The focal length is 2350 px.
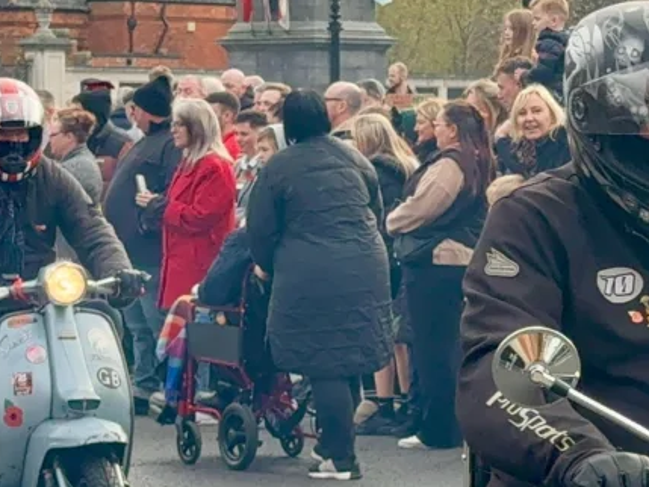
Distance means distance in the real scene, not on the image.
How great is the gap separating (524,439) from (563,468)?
0.14 metres

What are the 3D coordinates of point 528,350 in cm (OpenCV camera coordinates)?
(31, 16, 359)

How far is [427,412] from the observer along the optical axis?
12672mm

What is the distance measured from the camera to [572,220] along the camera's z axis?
4.36m

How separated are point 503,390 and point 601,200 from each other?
88 centimetres

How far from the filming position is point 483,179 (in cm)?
1233

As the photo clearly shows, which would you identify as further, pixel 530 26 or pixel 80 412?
pixel 530 26

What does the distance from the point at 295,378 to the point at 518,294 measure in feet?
30.1

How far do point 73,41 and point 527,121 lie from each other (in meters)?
67.3

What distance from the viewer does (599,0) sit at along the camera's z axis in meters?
61.7

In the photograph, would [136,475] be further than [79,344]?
Yes

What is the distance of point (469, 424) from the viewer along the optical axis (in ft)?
13.5

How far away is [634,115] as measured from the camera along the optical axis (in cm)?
424

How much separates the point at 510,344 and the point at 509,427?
46cm

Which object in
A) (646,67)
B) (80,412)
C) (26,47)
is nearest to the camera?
(646,67)

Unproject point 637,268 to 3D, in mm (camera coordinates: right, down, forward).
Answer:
(578, 46, 4326)

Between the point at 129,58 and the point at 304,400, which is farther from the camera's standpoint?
the point at 129,58

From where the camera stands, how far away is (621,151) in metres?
4.29

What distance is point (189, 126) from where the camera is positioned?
13328mm

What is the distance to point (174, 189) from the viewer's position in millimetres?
13621

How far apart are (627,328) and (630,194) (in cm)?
25

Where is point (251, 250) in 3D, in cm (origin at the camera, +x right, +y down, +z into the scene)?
(-36, 3, 1191)

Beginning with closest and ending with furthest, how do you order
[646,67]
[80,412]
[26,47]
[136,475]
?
[646,67]
[80,412]
[136,475]
[26,47]
